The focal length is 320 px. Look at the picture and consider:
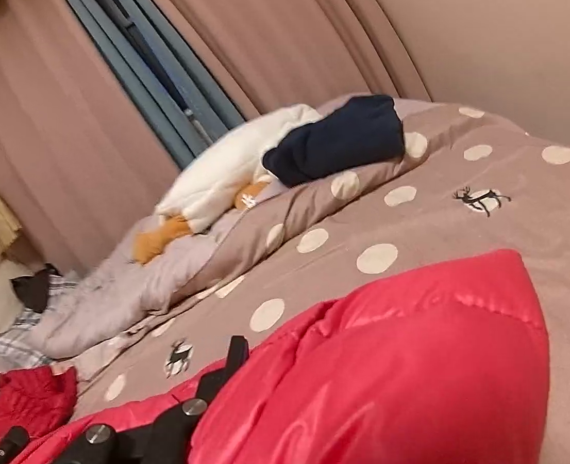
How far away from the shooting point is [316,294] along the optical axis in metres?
0.47

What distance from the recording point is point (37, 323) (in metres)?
0.87

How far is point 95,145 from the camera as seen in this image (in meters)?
1.31

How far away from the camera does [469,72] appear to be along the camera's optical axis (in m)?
0.98

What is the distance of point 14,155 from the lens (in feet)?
3.95

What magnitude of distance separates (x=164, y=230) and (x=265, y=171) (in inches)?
13.04

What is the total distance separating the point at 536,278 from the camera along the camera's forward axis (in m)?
0.27

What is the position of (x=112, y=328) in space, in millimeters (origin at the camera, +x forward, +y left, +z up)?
(759, 481, -259)

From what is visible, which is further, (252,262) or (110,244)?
(110,244)

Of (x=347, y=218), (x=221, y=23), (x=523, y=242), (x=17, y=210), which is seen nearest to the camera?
(x=523, y=242)

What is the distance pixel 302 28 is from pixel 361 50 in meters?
0.29

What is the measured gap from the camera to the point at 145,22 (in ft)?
3.61

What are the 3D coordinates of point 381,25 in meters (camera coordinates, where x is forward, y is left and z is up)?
(1.228, -0.467, 1.000)

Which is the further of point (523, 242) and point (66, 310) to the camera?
point (66, 310)

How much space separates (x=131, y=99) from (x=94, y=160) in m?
0.35

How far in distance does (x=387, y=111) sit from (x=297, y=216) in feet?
1.05

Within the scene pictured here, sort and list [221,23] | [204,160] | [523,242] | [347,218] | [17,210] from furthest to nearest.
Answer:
[17,210]
[221,23]
[204,160]
[347,218]
[523,242]

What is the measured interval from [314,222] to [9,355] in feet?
3.83

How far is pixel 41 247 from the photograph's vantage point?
1.42 metres

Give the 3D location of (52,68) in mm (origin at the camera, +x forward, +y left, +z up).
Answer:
(1100, 1125, 862)

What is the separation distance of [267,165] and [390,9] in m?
1.15

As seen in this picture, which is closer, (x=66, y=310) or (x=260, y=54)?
(x=66, y=310)

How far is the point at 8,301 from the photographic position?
3.374ft
